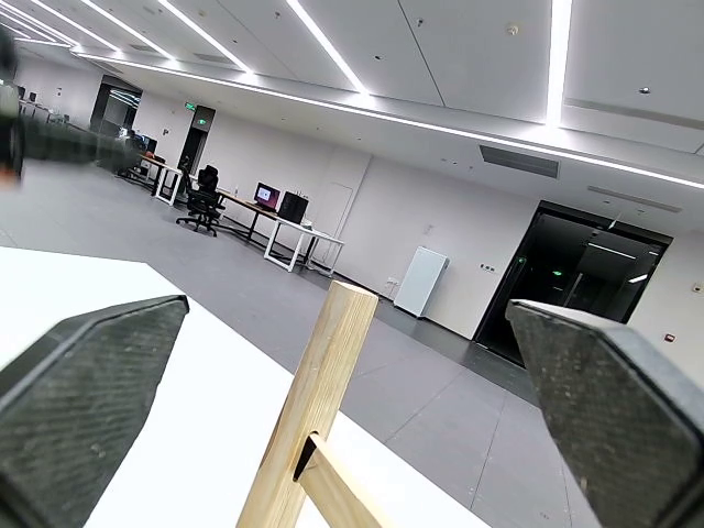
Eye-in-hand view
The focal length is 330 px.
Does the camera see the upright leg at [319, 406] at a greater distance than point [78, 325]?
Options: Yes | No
Yes
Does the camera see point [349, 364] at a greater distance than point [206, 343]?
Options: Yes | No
No
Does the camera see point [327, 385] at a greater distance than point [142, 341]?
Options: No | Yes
Yes
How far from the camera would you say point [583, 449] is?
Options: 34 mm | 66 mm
66 mm
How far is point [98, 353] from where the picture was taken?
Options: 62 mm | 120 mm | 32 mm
62 mm
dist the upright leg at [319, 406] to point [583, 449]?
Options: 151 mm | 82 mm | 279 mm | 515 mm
151 mm
